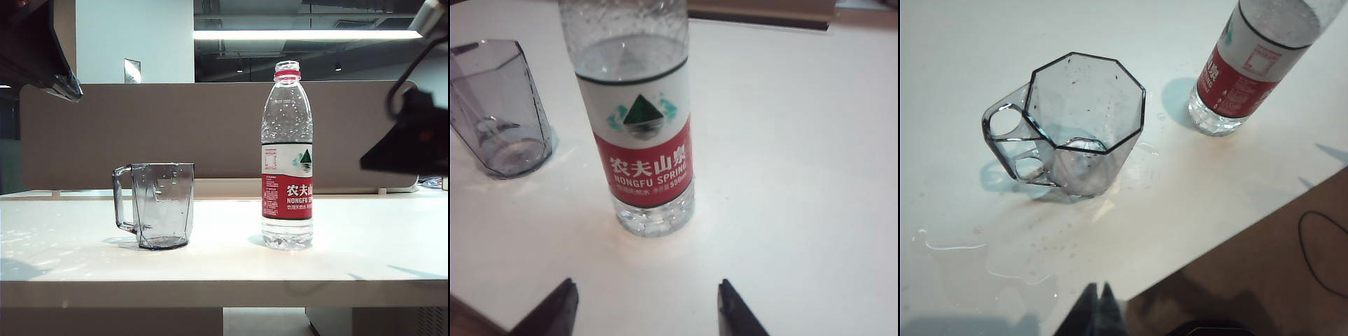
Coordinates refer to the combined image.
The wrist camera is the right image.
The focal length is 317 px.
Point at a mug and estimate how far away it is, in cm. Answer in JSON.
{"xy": [1086, 122], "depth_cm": 29.8}
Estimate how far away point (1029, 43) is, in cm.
35.0
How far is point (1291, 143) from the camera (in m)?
0.348
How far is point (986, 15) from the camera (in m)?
0.357
